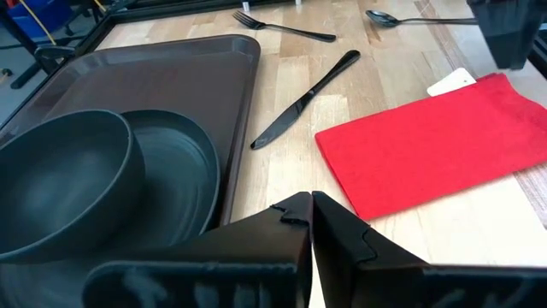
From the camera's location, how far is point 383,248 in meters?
0.063

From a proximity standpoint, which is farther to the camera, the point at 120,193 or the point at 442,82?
the point at 442,82

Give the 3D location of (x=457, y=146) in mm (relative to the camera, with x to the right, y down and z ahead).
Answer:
(188, -11, 285)

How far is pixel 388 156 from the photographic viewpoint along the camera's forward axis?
0.289 m

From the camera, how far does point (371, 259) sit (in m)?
0.058

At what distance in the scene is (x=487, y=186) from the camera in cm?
25.7

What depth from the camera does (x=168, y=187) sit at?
29.4 centimetres

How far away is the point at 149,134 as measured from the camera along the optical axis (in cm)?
33.8

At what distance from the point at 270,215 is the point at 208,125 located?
0.983 ft

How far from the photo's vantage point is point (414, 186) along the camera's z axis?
0.264 meters

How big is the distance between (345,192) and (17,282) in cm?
31.6

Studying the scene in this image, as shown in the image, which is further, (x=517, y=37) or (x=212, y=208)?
(x=517, y=37)

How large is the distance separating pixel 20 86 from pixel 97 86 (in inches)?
99.29

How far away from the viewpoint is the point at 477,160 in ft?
0.891

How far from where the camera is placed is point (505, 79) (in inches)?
12.57

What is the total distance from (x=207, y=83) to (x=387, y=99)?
25.7cm

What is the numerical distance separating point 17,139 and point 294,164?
0.902 ft

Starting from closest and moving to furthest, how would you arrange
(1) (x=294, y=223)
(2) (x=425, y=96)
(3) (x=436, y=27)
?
(1) (x=294, y=223)
(2) (x=425, y=96)
(3) (x=436, y=27)

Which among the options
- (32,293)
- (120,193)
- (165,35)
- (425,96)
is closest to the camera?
(120,193)

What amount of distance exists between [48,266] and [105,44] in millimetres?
469

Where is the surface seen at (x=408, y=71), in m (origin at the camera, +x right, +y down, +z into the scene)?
(0.180, -0.116, 0.376)

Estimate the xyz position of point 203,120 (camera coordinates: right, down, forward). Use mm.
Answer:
(-96, -49, 367)

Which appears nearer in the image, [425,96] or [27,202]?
[27,202]
